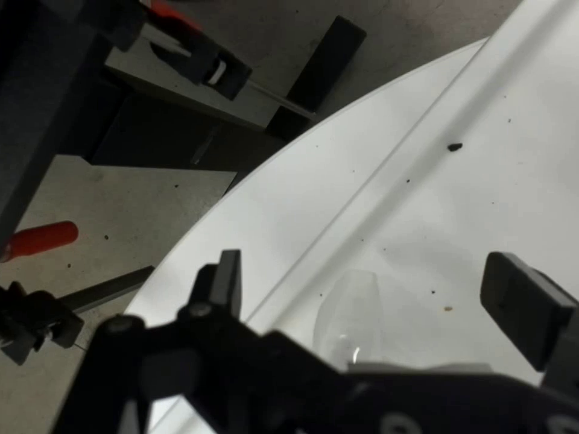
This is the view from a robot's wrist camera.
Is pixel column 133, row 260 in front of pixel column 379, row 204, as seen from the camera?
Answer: nope
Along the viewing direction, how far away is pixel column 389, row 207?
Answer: 241 mm
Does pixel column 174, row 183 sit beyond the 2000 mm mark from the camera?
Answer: nope
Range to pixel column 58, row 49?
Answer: 199 mm
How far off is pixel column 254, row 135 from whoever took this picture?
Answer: 723 mm
